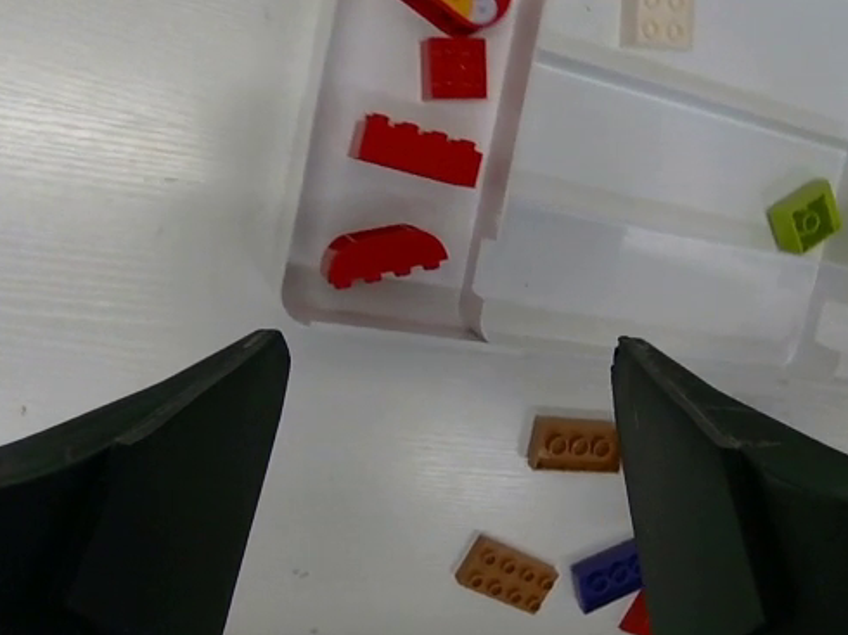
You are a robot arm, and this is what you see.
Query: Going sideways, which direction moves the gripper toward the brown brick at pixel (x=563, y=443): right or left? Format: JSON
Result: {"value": "right"}
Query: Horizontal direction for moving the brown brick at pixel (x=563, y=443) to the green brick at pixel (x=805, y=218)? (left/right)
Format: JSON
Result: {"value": "right"}
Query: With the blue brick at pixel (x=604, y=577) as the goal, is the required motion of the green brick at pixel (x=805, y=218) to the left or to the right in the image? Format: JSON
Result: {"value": "left"}
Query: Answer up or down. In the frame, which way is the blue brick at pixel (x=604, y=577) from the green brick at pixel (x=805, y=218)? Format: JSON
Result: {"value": "down"}
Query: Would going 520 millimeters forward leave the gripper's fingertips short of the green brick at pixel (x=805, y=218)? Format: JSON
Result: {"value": false}
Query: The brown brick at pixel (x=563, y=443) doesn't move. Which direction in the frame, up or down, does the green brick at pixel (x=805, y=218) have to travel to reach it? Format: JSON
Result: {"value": "down"}
